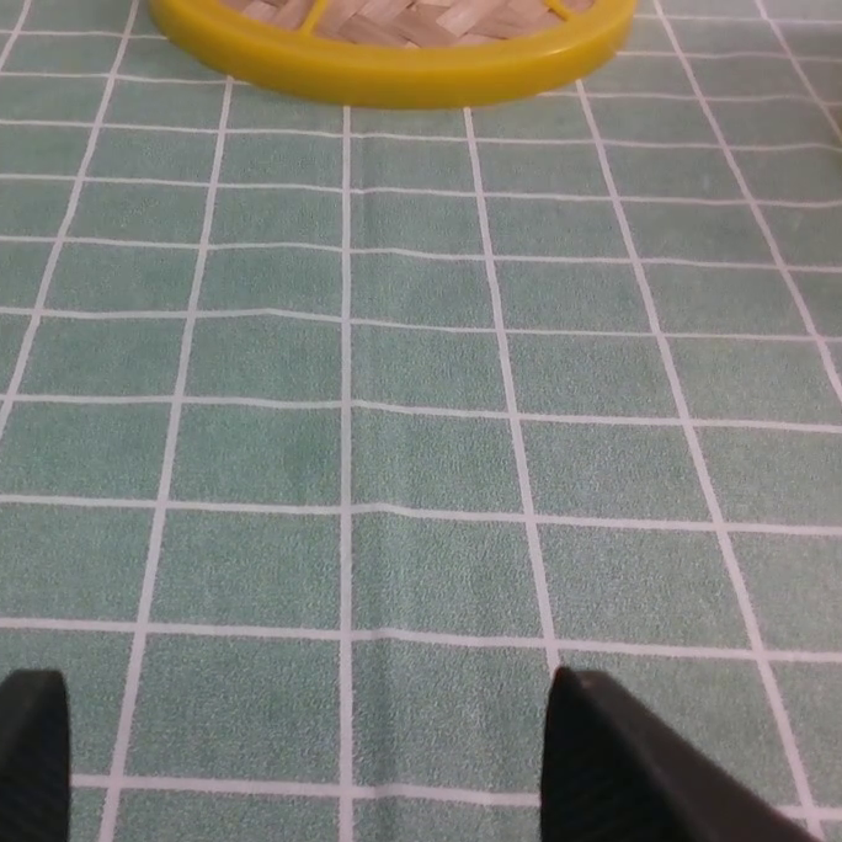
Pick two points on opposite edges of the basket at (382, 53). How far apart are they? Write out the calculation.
Real span ≈ 18.1 cm
Opposite edges: (192, 54), (613, 54)
Span in the image = 613 - 192 = 421 px
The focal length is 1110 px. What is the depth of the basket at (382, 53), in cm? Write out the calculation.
Distance from the camera = focal length * real span / span in the image = 1110 * 18.1 / 421 = 47.7 cm
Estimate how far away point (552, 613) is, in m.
0.278
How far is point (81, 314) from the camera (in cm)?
35.8
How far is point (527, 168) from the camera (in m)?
0.426
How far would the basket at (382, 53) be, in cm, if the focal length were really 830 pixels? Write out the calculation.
Distance from the camera = focal length * real span / span in the image = 830 * 18.1 / 421 = 35.7 cm
